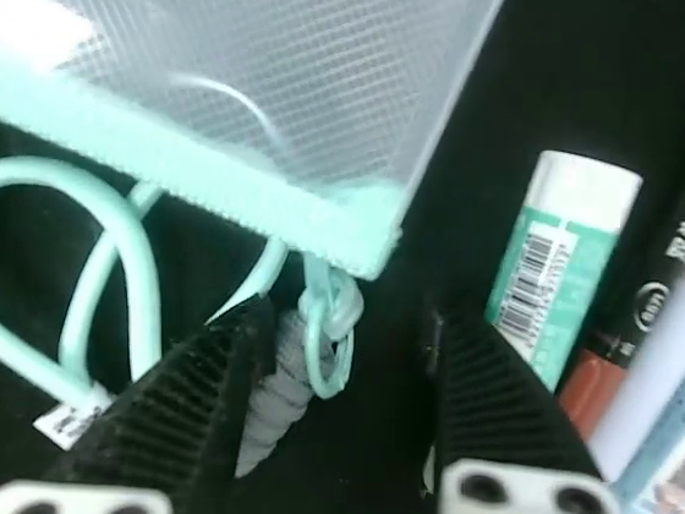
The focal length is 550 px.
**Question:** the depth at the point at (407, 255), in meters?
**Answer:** Maybe 0.132 m.

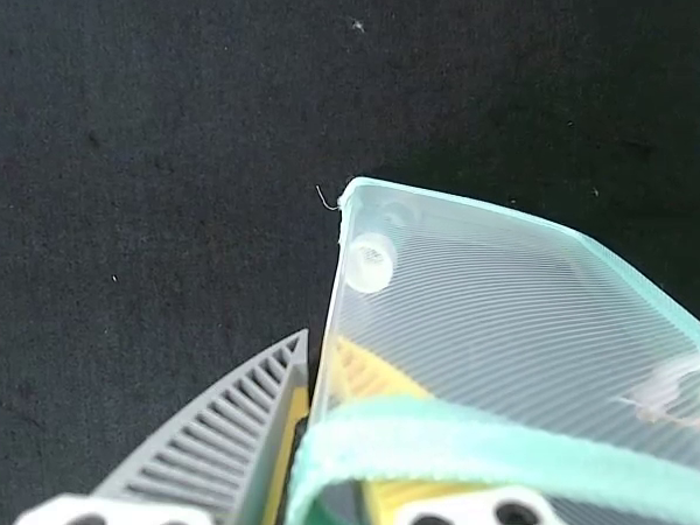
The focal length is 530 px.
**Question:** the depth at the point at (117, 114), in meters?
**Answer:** Maybe 0.251 m.

